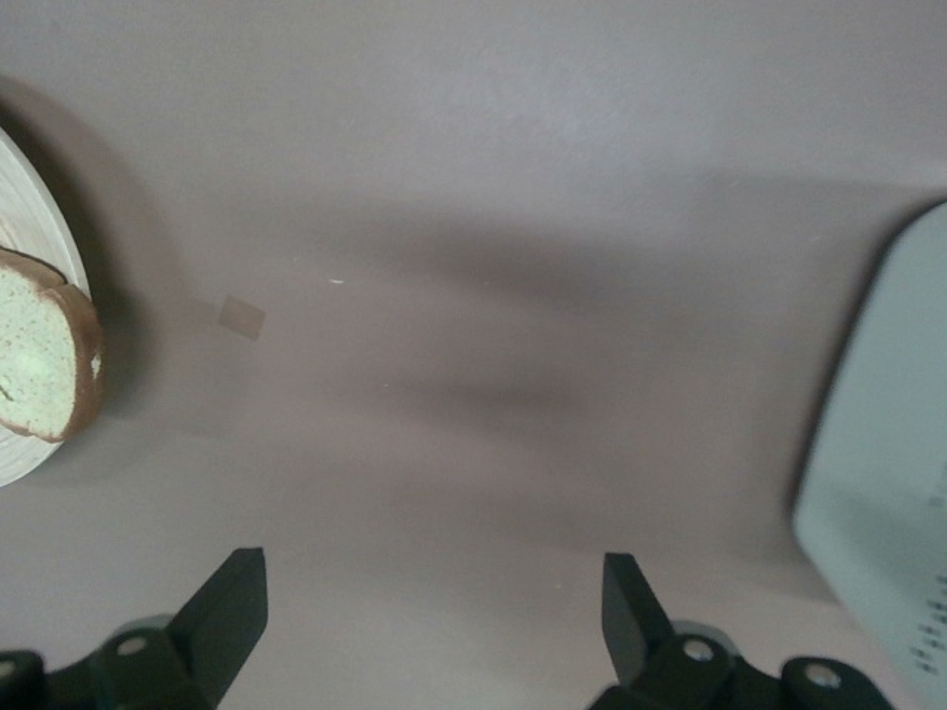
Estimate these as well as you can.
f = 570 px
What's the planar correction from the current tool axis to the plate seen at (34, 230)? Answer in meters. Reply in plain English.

The sideways and vertical offset from the gripper's axis to the plate seen at (34, 230) is 0.262m left and 0.116m up.

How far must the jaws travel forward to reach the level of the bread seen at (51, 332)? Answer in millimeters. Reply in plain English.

The approach depth from the fingertips to the bread seen at (51, 332) is about 183mm.

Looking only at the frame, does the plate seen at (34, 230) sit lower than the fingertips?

No.

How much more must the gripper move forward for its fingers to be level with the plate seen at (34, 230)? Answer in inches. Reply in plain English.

Counting only the direction the gripper points, the plate seen at (34, 230) is ahead of the jaw tips by 8.1in.

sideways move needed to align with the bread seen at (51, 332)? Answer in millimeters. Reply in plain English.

The left-right offset of the bread seen at (51, 332) with respect to the end effector is 241mm left.

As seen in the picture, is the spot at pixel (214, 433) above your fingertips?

Yes.

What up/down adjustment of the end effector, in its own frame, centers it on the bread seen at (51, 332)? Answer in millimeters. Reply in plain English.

For the arm to point straight at the bread seen at (51, 332), its up/down shift in the gripper's frame is 54mm up.

